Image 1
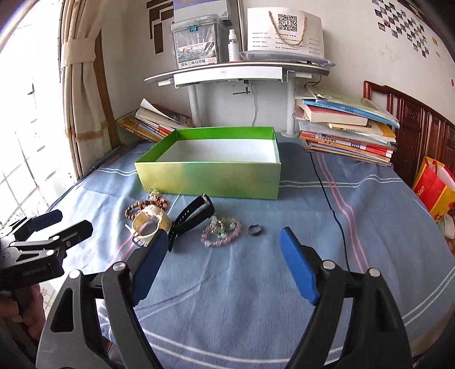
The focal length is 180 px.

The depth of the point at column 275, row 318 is 14.1 cm.
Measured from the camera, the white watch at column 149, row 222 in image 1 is 28.2 cm away.
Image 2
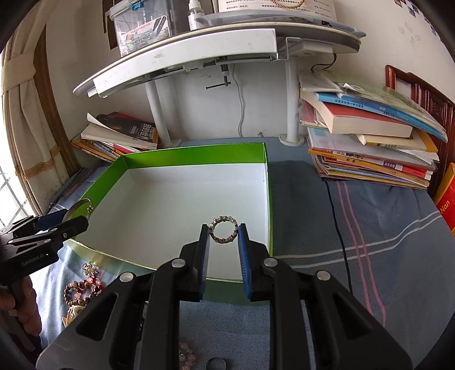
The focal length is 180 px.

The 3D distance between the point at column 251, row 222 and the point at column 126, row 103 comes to 54.5 cm.
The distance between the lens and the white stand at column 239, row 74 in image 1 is 31.5 cm.
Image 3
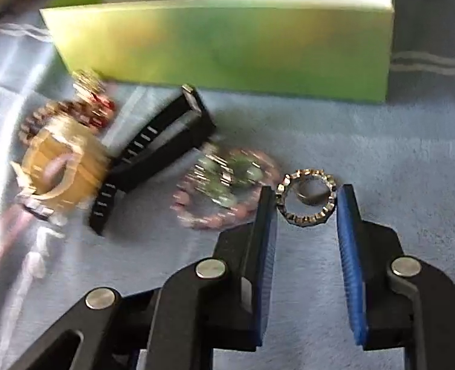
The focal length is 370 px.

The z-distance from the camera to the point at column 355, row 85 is 22.1 cm.
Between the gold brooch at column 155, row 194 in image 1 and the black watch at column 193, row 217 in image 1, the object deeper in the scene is the gold brooch.
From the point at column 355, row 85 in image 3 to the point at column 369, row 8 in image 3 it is 5.7 cm.
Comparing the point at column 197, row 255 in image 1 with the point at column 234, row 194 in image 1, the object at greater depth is the point at column 234, row 194 in image 1.
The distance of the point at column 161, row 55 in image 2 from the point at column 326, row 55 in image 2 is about 34.8 cm.
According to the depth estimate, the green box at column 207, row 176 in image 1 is 29.9 cm from the camera.
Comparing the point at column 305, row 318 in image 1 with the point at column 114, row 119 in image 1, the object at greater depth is the point at column 114, row 119 in image 1.
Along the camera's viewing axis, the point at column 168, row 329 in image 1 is 13.6 cm out.
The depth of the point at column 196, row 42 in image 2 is 13.2 cm.
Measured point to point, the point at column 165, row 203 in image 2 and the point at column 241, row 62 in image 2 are 28.7 cm apart.
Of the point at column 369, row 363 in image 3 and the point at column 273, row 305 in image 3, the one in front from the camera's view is the point at column 369, row 363 in image 3.
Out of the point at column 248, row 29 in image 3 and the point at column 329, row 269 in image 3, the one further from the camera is the point at column 248, row 29 in image 3.
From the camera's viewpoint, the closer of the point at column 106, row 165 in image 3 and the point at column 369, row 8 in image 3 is the point at column 369, row 8 in image 3.
